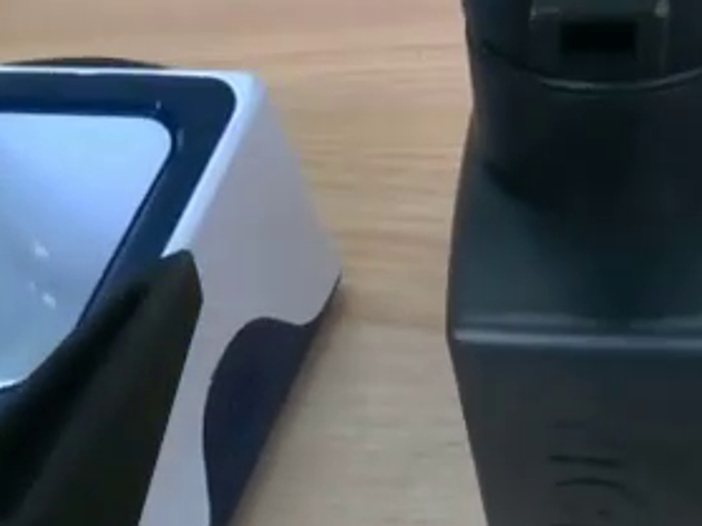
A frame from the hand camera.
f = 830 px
The Euclidean distance from the surface at x=655, y=524 to the surface at x=129, y=18 measures 33.9cm.
The Euclidean distance from the surface at x=174, y=190 to the surface at x=215, y=388 measures 4.0cm.
The Euclidean distance from the surface at x=466, y=346 to the surface at x=466, y=512 measures 11.0cm.
In camera coordinates, the surface at x=655, y=524 has a depth of 9.9cm.
The distance from the camera to the surface at x=466, y=346 is 7.9cm.
